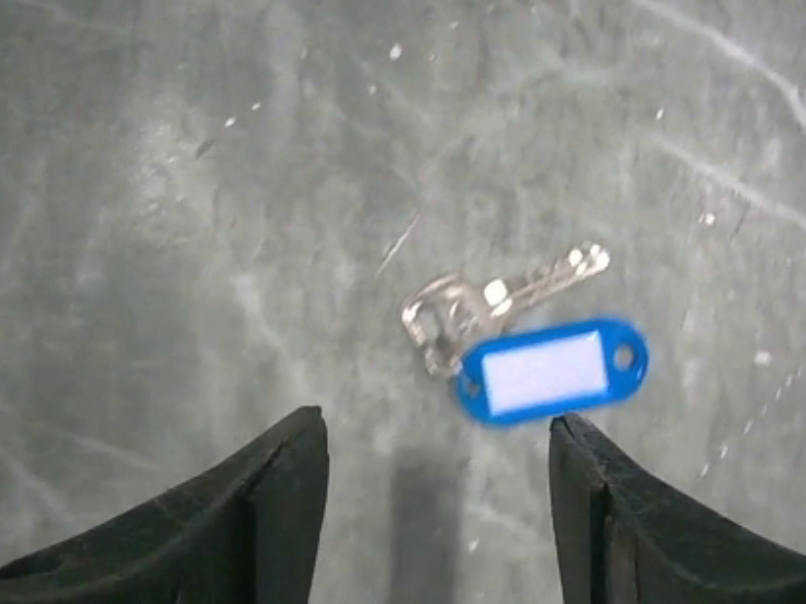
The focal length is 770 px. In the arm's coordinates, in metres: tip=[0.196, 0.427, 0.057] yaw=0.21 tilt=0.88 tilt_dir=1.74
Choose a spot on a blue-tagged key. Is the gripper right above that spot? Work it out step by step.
Blue-tagged key: at (552, 371)
Going straight down, the gripper lands at: (447, 398)
Gap right in the image ~ 0.026 m
Gap up in the image ~ 0.007 m
Image right, in the arm's axes = (cos(yaw), sin(yaw)) = (cos(0.21), sin(0.21)) = (0.978, 0.208)
Image up, in the arm's axes = (-sin(yaw), cos(yaw)) = (-0.208, 0.978)
Move = gap right * image right + gap up * image up = 0.026 * (0.978, 0.208) + 0.007 * (-0.208, 0.978) = (0.024, 0.012) m
New position = tip + move = (0.196, 0.427) + (0.024, 0.012) = (0.220, 0.439) m
Distance to move = sqrt(0.024**2 + 0.012**2) = 0.027 m
Lined up (within 0.02 m)? 0.027 >= 0.02, so no
